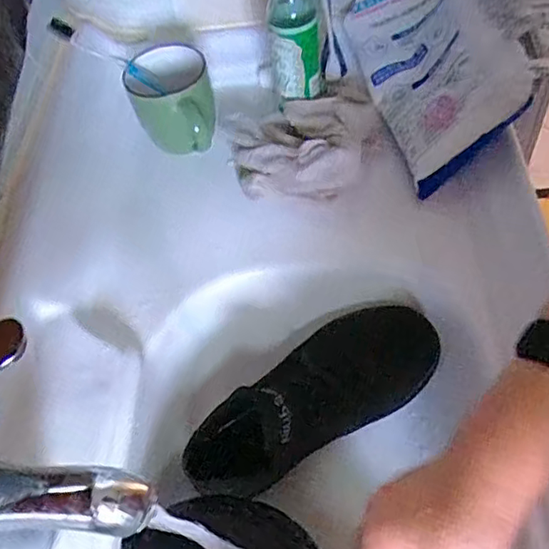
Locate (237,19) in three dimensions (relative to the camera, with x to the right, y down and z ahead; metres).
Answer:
(-0.043, -0.298, 0.660)

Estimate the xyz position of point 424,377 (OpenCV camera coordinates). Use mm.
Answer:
(131, 90, 491)

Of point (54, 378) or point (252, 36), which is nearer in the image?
point (54, 378)

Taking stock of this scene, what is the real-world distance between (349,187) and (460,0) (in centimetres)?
20.8

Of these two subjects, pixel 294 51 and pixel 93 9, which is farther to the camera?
pixel 93 9

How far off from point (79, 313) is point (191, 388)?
129 millimetres

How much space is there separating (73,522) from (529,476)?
0.750ft

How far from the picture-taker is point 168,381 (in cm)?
53.7

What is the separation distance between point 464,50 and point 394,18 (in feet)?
0.383

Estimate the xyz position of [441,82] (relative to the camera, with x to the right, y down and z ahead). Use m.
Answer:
(0.161, -0.185, 0.542)

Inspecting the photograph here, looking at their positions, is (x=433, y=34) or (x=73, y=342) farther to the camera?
(x=433, y=34)

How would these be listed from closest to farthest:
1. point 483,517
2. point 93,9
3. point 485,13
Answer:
point 483,517, point 485,13, point 93,9

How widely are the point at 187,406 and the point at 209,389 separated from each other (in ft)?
0.087

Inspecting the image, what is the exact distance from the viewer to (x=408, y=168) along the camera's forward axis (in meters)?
0.545

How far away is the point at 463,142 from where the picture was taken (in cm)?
51.6

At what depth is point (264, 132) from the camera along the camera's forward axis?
59.7cm

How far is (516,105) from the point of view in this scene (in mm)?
491

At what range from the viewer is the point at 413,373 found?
0.492m

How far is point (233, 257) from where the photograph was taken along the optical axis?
21.64 inches

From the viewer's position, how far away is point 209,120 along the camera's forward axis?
587mm

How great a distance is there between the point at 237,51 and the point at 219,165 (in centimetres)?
16.1

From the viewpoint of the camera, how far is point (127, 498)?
0.922 feet

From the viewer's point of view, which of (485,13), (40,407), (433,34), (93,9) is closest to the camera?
(40,407)
